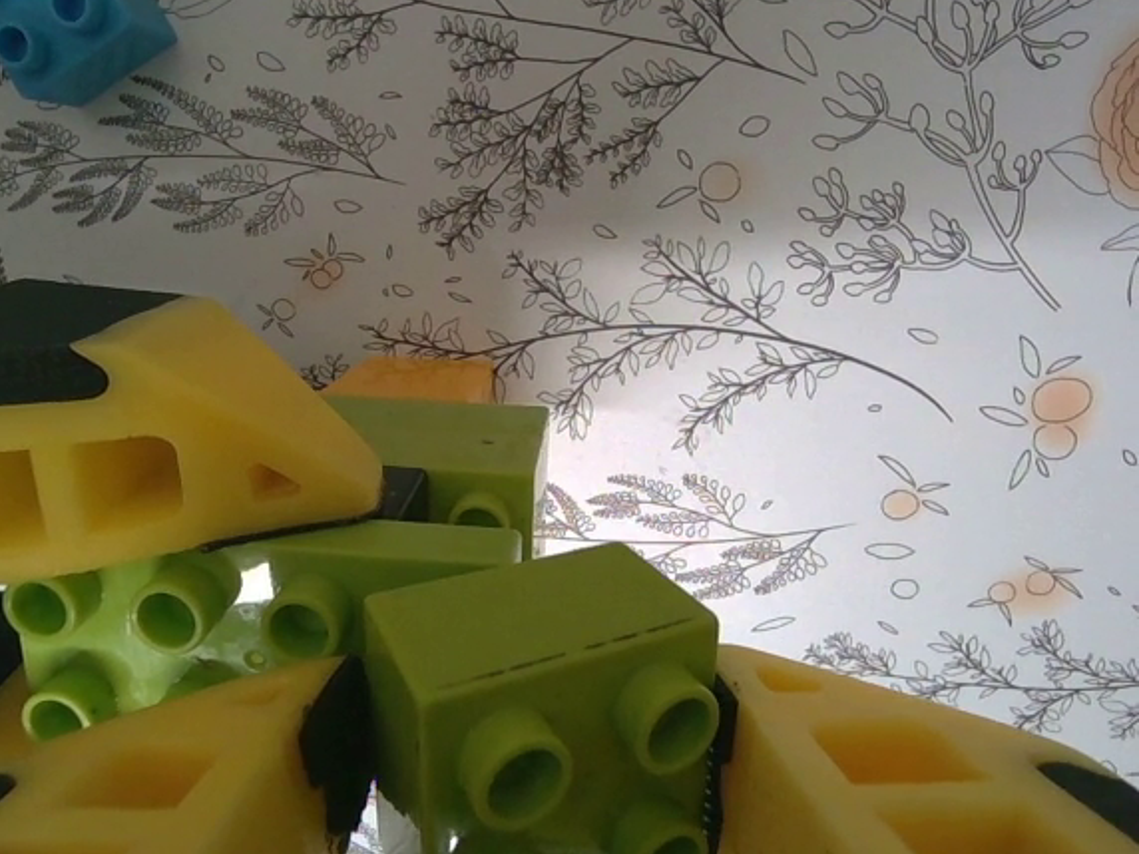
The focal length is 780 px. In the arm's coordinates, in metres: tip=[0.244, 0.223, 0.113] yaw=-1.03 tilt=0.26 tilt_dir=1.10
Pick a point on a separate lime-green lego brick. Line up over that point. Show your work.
Separate lime-green lego brick: at (542, 677)
Going straight down, the gripper lands at: (517, 683)
Offset right in the picture ~ 0.005 m
Offset up in the picture ~ 0.014 m
Picture right, in the arm's axes = (cos(yaw), sin(yaw)) = (cos(-1.03), sin(-1.03)) = (0.515, -0.857)
Picture up, in the arm's axes = (-sin(yaw), cos(yaw)) = (0.857, 0.515)
Move = offset right * picture right + offset up * picture up = 0.005 * (0.515, -0.857) + 0.014 * (0.857, 0.515) = (0.015, 0.003) m
New position = tip + move = (0.244, 0.223) + (0.015, 0.003) = (0.259, 0.226) m
Length of the move = sqrt(0.015**2 + 0.003**2) = 0.015 m
Already lined up (within 0.02 m)? 0.015 < 0.02, so yes
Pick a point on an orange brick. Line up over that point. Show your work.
Orange brick: at (415, 379)
Going straight down, the gripper lands at: (517, 683)
Offset right in the picture ~ -0.034 m
Offset up in the picture ~ 0.019 m
Picture right, in the arm's axes = (cos(yaw), sin(yaw)) = (cos(-1.03), sin(-1.03)) = (0.515, -0.857)
Picture up, in the arm's axes = (-sin(yaw), cos(yaw)) = (0.857, 0.515)
Move = offset right * picture right + offset up * picture up = -0.034 * (0.515, -0.857) + 0.019 * (0.857, 0.515) = (-0.001, 0.039) m
New position = tip + move = (0.244, 0.223) + (-0.001, 0.039) = (0.243, 0.262) m
Length of the move = sqrt((-0.001)**2 + 0.039**2) = 0.039 m
Already lined up (within 0.02 m)? 0.039 >= 0.02, so no
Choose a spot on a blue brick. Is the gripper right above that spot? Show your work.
Blue brick: at (44, 0)
Going straight down, the gripper lands at: (517, 683)
Offset right in the picture ~ -0.109 m
Offset up in the picture ~ 0.103 m
Picture right, in the arm's axes = (cos(yaw), sin(yaw)) = (cos(-1.03), sin(-1.03)) = (0.515, -0.857)
Picture up, in the arm's axes = (-sin(yaw), cos(yaw)) = (0.857, 0.515)
Move = offset right * picture right + offset up * picture up = -0.109 * (0.515, -0.857) + 0.103 * (0.857, 0.515) = (0.032, 0.146) m
New position = tip + move = (0.244, 0.223) + (0.032, 0.146) = (0.276, 0.369) m
Length of the move = sqrt(0.032**2 + 0.146**2) = 0.149 m
Lined up (within 0.02 m)? 0.149 >= 0.02, so no
